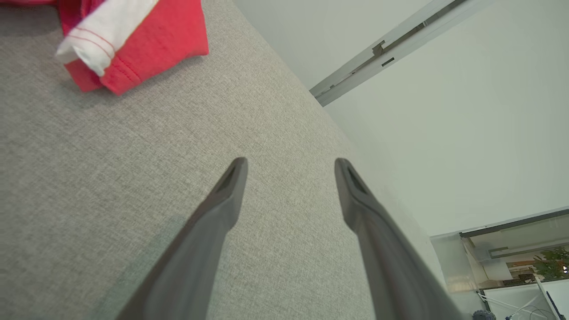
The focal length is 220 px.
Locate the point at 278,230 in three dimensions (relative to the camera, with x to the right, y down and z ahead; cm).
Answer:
(-0.5, 7.0, 19.3)

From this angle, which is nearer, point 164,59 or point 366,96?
point 164,59

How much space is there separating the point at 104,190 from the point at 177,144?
0.176 feet

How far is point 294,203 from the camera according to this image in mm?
221

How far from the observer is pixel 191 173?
0.158 meters

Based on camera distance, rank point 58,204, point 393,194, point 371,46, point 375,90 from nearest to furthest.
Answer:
1. point 58,204
2. point 393,194
3. point 371,46
4. point 375,90

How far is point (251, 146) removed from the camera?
0.211 meters

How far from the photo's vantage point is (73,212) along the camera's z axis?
106 millimetres

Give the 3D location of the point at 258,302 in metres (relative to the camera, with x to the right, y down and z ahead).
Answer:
(-0.019, 0.110, 0.157)

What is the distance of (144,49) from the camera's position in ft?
0.440

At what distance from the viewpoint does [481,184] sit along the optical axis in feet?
2.654

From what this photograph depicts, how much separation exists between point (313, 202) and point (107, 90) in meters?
0.207

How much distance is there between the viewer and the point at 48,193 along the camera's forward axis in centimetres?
10.2

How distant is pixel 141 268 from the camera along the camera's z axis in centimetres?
11.8

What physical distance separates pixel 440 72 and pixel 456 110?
0.465 feet

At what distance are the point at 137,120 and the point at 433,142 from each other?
2.770 ft

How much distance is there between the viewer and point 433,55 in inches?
22.27

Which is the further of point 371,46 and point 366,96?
point 366,96

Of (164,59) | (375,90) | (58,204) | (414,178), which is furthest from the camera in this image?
(414,178)

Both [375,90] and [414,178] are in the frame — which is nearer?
[375,90]

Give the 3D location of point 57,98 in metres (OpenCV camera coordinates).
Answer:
(-0.130, -0.031, 0.117)

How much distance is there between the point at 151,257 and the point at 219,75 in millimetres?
170

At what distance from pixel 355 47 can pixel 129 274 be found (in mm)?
658
